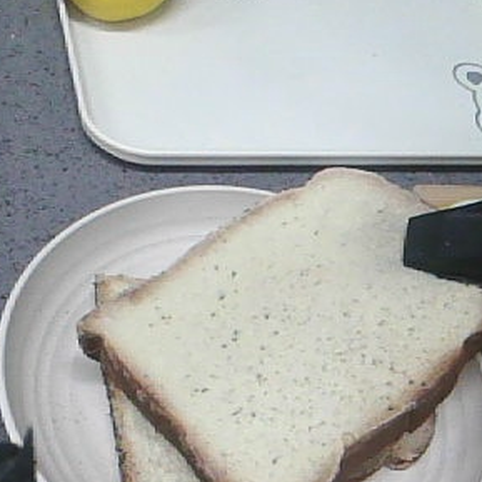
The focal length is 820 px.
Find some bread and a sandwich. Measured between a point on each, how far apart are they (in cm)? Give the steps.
Bread: pixel (296, 347), depth ≈ 30.0 cm
Sandwich: pixel (154, 472), depth ≈ 29.0 cm
Gap in the image plane ≈ 6.7 cm
Depth gap = 30.0 − 29.0 = 1.0 cm
Distance = √(gap in the image plane² + depth gap²) = √(6.7² + 1.0²) = 6.8 cm
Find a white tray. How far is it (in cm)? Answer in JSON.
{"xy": [336, 70], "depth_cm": 53.5}
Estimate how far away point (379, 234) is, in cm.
33.0
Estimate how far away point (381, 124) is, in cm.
50.6
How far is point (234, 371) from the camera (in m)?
0.29
